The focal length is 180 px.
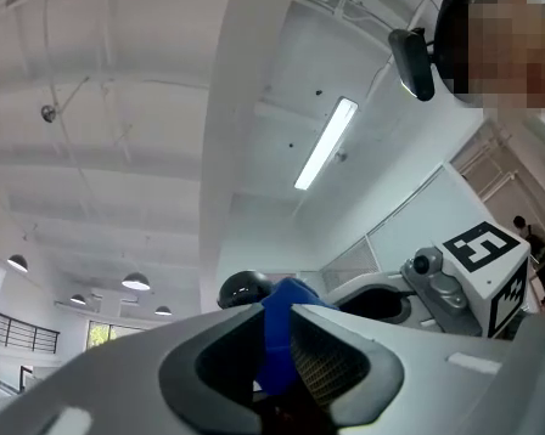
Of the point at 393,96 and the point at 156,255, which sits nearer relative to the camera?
the point at 393,96

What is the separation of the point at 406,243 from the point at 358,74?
2235mm

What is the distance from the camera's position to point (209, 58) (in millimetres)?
1627

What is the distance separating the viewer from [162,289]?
197.38 inches

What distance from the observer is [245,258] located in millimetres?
3240

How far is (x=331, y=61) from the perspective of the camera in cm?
177.3

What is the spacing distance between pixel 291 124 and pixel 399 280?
106.22 inches

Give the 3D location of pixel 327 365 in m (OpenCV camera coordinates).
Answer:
(0.027, 0.074, 0.075)

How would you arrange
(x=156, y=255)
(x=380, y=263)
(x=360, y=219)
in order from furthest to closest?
1. (x=156, y=255)
2. (x=360, y=219)
3. (x=380, y=263)

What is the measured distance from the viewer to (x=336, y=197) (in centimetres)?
319.5

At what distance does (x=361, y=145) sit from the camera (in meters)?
2.685

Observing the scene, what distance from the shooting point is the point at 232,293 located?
0.601 feet

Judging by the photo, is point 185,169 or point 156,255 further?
point 156,255

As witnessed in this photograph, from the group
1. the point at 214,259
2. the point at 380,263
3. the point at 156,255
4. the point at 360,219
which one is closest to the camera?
the point at 214,259

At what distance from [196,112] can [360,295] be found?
265.6 centimetres

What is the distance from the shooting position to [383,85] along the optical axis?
194.1 centimetres

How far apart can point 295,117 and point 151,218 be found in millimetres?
3132

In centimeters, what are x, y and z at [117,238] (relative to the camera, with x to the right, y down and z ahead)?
(-343.8, 47.1, 338.0)

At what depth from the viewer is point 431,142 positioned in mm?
1687

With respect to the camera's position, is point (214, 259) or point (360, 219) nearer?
point (214, 259)

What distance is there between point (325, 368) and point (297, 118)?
8.899ft

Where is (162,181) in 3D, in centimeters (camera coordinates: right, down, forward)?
(-181.2, -59.0, 274.9)

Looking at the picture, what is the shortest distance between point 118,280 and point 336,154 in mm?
6352
